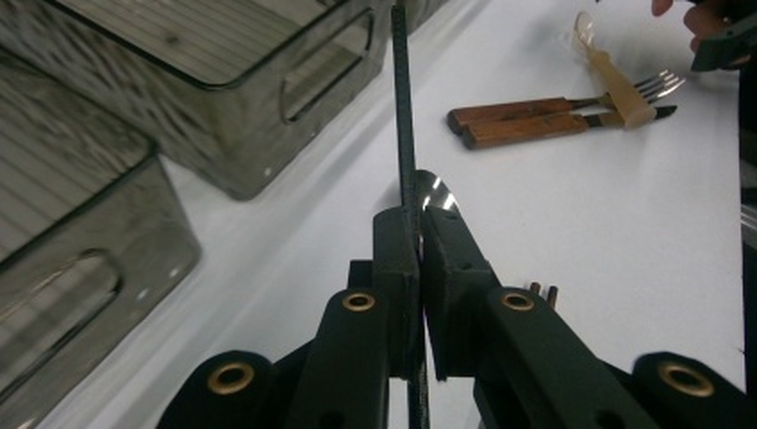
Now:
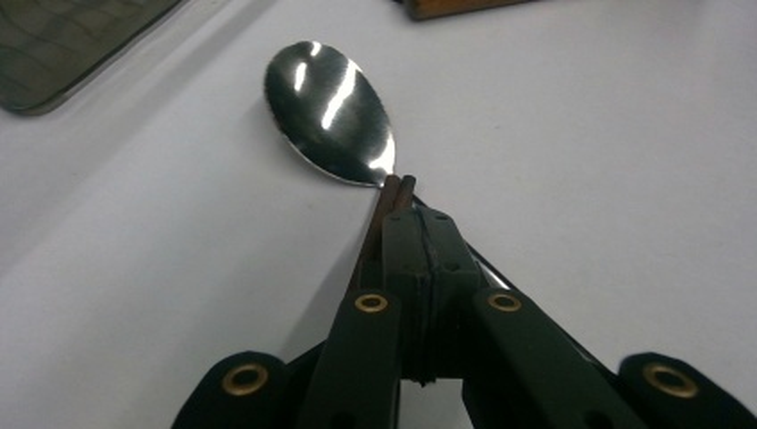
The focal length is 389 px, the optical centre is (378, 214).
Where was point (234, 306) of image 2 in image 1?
hidden
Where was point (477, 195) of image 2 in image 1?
[513, 267]
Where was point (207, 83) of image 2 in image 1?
[346, 184]
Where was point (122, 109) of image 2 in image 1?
[296, 198]
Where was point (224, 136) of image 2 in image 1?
[361, 220]
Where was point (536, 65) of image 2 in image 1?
[544, 184]
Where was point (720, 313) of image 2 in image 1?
[651, 345]
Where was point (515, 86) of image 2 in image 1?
[532, 198]
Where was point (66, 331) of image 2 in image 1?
[288, 335]
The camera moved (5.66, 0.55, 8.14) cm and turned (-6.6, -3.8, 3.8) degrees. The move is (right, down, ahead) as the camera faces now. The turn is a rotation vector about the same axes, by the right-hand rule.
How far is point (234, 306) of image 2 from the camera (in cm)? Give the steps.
In image 1: hidden, so can't triangulate
Estimated depth: about 10.7 cm
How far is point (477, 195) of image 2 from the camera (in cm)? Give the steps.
In image 1: (513, 267)
Lens distortion: small
With the camera's turn undone = (513, 267) rotated by (6.6, 3.8, -3.8) degrees = (543, 213)
Disparity in x = 543 - 477 = 66 px
Pixels from centre = 543 - 378 = 165 px
Depth = (focal length * move right - pixels from centre * move ahead) / disparity = (389 * 5.66 - 165 * 8.14) / 66 = (2201.74 - 1343.1) / 66 = 858.64 / 66 = 13.0 cm
